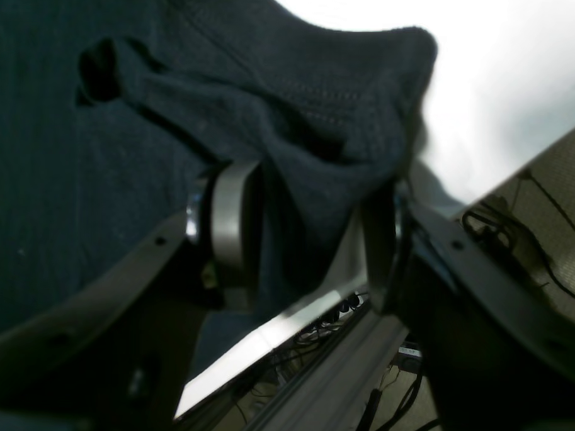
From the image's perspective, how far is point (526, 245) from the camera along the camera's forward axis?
715 mm

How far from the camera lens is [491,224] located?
0.742 meters

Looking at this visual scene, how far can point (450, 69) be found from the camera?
11.6cm

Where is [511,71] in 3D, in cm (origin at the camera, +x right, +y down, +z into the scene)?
(7.2, -4.6, 10.7)

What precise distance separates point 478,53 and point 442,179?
0.043 m

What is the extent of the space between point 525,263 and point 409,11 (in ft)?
2.596

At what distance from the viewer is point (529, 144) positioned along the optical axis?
0.356 ft

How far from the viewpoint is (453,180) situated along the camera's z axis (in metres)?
0.124

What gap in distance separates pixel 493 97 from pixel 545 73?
0.015 meters

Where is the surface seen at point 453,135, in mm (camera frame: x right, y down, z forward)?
(60, -29, 121)

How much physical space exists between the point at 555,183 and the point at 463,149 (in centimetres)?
71.8

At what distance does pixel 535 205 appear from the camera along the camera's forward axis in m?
0.687

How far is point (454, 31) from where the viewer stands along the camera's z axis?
0.113 meters

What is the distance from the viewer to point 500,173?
115 millimetres

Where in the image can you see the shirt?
(62, 168)
